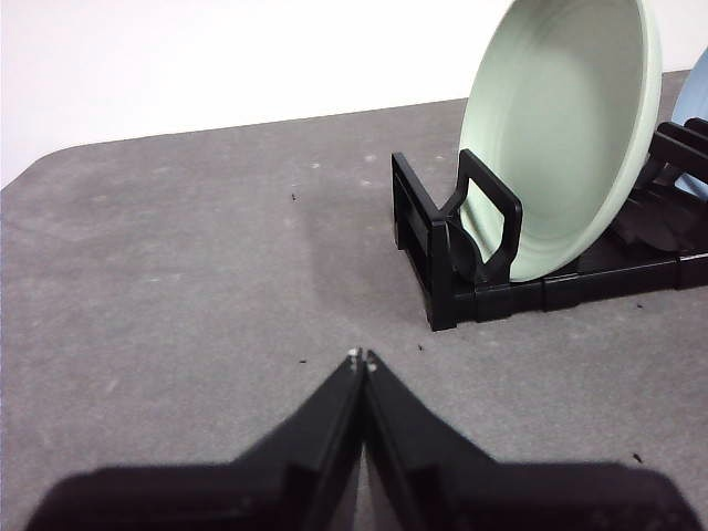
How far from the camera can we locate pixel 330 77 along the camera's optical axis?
72.8cm

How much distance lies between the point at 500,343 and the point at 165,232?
12.60 inches

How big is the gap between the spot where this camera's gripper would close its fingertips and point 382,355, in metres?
0.178

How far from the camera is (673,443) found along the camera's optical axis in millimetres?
240

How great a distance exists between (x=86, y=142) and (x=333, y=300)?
56.4 cm

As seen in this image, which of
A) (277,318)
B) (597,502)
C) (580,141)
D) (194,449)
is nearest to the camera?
(597,502)

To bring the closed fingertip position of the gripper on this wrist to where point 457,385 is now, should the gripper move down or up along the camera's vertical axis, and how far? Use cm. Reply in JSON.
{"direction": "down", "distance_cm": 4.0}

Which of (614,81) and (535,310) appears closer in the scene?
(614,81)

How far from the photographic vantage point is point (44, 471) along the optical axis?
0.257 metres

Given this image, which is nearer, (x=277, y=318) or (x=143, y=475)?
(x=143, y=475)

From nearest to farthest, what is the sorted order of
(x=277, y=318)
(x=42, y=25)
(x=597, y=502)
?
1. (x=597, y=502)
2. (x=277, y=318)
3. (x=42, y=25)

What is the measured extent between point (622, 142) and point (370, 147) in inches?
15.00

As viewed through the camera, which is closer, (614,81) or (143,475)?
(143,475)

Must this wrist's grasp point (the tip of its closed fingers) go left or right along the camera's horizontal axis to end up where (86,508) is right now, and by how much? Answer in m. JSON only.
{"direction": "left", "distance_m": 0.028}

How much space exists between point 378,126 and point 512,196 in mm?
406

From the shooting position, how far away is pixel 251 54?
27.42 inches

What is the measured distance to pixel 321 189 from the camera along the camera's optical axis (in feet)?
1.717

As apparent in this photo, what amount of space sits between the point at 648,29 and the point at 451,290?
0.167 m

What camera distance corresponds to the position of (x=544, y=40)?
13.86 inches

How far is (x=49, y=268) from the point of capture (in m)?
0.429

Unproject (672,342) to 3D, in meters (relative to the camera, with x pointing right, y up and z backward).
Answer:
(0.181, -0.045, -0.296)

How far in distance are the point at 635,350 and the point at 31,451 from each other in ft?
1.115

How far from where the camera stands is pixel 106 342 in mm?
340

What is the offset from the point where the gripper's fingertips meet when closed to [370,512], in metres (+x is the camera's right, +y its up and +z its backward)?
(0.004, -0.083, -0.093)

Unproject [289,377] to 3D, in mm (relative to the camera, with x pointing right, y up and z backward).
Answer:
(-43, -66, -298)

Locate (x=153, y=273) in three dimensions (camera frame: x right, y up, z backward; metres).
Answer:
(-0.169, -0.006, -0.408)

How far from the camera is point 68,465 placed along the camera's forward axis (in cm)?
25.9
